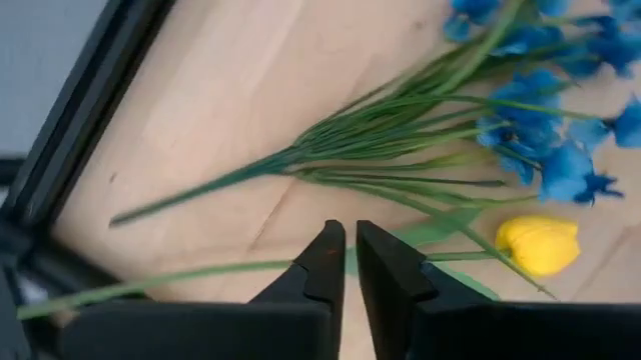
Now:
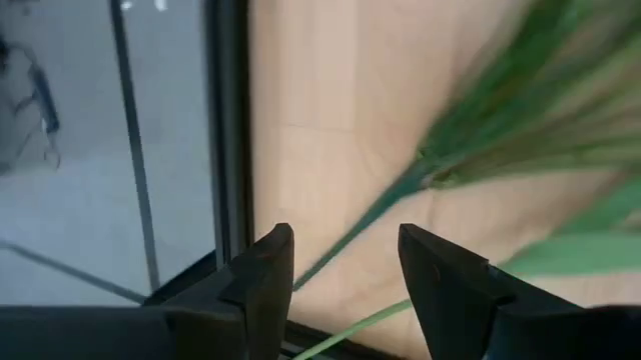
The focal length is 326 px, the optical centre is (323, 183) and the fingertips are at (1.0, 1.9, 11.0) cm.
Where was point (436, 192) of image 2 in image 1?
[295, 180]
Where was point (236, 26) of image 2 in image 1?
out of view
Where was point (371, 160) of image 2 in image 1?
[254, 131]
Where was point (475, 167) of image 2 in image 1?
[334, 174]
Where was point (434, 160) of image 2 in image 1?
[306, 153]
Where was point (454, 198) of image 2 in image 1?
[307, 191]
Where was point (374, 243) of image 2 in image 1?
[220, 206]
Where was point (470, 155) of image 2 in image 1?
[334, 162]
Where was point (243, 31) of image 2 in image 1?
out of view
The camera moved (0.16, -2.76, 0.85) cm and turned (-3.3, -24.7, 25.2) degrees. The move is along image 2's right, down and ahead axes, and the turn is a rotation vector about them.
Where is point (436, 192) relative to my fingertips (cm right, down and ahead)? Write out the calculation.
In image 1: (295, 180)
Lens distortion: small
With the camera's turn undone = (295, 180) rotated by (3.3, 24.7, -25.2) degrees = (433, 142)
Parallax in y = 142 - 192 = -50 px
Pixels from centre = 142 - 183 = -41 px
Depth = (focal length × move down - pixels from centre × move ahead) / parallax = (326 × (-2.76) - (-41) × 0.85) / (-50) = (-899.76 - (-34.85)) / (-50) = -864.91 / (-50) = 17.3 cm
Right of the camera = (x - centre x) × depth / focal length = (436 - 323) × 17.3 / 326 = 6.0 cm
Down from the camera = (y - centre y) × depth / focal length = (192 - 183) × 17.3 / 326 = 0.5 cm
Offset = (right, down, depth) - fingertips = (6.0, 0.5, 17.3) - (1.0, 1.9, 11.0) = (5.0, -1.4, 6.3) cm
If I closed now, would that point be between the fingertips? no
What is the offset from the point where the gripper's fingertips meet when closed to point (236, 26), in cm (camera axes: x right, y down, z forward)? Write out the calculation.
In image 1: out of view, so can't triangulate
Depth by eye ≈ 18.3 cm
Right of the camera = (x - centre x) × depth / focal length = (236 - 323) × 18.3 / 326 = -4.9 cm
Down from the camera = (y - centre y) × depth / focal length = (26 - 183) × 18.3 / 326 = -8.8 cm
Offset = (right, down, depth) - fingertips = (-4.9, -8.8, 18.3) - (1.0, 1.9, 11.0) = (-5.9, -10.7, 7.3) cm
If I closed now, would that point be between the fingertips? no
